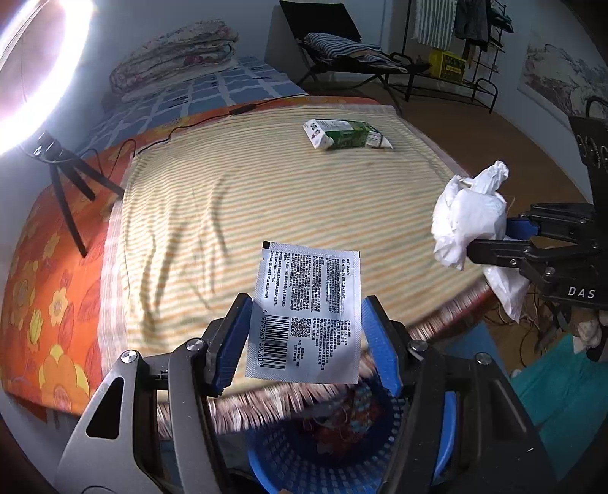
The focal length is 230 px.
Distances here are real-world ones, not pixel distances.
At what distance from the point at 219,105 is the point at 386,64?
882 mm

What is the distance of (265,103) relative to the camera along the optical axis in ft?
1.780

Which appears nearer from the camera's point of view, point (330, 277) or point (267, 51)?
point (330, 277)

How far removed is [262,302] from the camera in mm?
119

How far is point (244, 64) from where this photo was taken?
3.564 ft

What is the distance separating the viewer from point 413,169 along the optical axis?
0.365 m

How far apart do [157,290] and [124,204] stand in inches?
7.49

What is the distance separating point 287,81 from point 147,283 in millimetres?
852

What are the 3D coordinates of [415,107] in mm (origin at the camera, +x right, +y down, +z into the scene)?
(844, -1022, 1445)

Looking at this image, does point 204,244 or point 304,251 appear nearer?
point 304,251

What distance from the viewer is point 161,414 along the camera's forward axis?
0.478 ft

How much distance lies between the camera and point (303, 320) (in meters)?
0.116

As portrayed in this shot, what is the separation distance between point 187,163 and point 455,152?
1.363m

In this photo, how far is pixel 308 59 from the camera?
1157 millimetres

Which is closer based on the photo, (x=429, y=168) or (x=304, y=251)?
(x=304, y=251)

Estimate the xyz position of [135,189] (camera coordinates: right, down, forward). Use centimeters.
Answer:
(-28.8, -8.7, 31.5)

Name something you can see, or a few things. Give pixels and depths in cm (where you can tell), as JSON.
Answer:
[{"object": "silver sachet", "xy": [308, 308], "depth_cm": 12.0}, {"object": "blue mesh bin", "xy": [344, 459]}, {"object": "striped blanket", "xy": [266, 198], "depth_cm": 30.3}, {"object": "bag", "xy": [467, 217], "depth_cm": 13.4}]

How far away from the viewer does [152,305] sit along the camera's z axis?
0.203 metres
